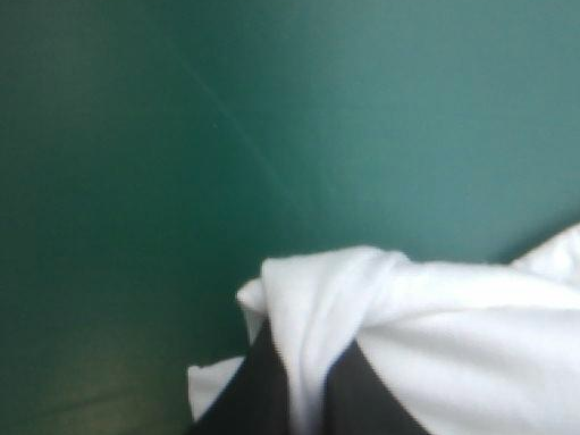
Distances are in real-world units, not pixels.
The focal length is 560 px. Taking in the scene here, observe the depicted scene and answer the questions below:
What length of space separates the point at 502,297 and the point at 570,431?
3.6 cm

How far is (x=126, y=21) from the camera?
0.567 feet

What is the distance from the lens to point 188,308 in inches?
6.31

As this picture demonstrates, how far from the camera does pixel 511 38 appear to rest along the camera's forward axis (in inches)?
6.22

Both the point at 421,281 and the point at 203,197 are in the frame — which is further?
the point at 203,197

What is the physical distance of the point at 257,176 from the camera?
0.534ft

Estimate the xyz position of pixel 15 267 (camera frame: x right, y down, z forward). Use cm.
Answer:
(-8.0, 1.5, 16.8)

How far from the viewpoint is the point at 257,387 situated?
0.088 m

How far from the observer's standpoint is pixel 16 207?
0.170 metres

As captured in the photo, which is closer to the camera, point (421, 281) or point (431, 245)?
point (421, 281)

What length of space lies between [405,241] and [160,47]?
3.66 inches

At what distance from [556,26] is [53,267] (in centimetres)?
15.9

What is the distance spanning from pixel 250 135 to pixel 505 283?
0.081 metres

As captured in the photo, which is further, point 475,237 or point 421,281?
point 475,237

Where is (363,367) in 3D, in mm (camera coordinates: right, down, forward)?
(12, 25, 94)

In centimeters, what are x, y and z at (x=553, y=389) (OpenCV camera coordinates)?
(6.1, 4.0, 12.9)

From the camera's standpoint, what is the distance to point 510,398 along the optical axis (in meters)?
0.129

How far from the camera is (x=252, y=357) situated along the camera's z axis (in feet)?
0.322

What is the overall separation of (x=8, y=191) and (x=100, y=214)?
0.029 m

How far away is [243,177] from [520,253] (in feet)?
0.262

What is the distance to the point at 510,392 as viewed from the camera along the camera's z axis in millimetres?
129
